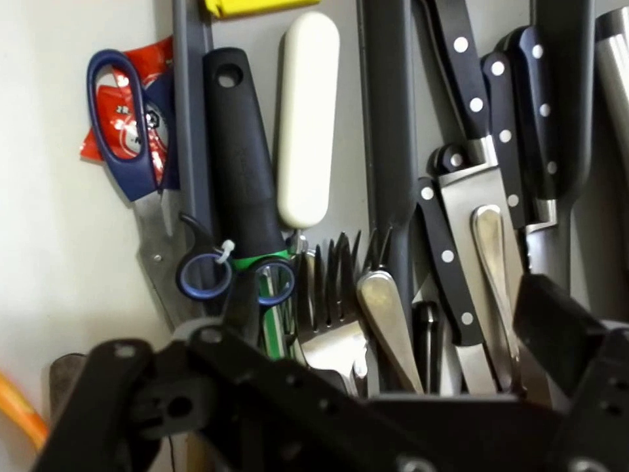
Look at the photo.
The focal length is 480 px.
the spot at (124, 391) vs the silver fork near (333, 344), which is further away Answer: the silver fork near (333, 344)
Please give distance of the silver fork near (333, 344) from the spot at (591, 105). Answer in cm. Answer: 19.9cm
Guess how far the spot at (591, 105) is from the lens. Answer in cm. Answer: 27.5cm
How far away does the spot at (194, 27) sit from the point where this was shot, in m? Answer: 0.239m
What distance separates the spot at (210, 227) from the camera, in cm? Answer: 24.1cm
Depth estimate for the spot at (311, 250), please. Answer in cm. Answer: 27.9cm
